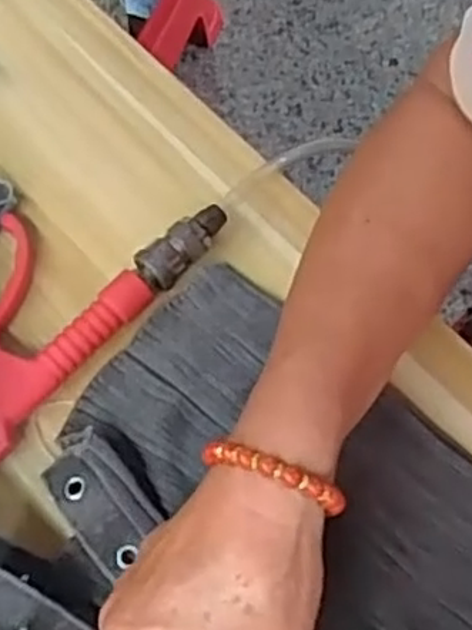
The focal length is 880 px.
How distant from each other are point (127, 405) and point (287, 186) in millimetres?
141

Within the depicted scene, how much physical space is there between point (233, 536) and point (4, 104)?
29.4 cm

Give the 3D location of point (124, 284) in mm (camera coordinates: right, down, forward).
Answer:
(-54, -16, 429)

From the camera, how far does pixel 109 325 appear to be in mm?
425

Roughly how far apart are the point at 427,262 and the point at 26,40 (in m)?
0.283

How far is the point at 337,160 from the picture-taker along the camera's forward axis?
50.38 inches

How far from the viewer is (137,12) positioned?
141.1 centimetres

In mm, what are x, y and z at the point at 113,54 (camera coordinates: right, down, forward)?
(-72, -152, 502)

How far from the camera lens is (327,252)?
0.375 m

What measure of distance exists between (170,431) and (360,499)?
0.091 metres

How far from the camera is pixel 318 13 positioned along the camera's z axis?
4.482ft

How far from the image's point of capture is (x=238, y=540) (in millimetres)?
318

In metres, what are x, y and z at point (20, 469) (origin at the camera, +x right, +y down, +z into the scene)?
(-0.097, 0.069, 0.416)

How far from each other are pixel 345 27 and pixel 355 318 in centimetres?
111.9

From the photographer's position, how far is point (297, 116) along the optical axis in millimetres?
1314

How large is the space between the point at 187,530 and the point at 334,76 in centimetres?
110.7

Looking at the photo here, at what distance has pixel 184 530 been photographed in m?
0.336

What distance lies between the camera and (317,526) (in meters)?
0.324
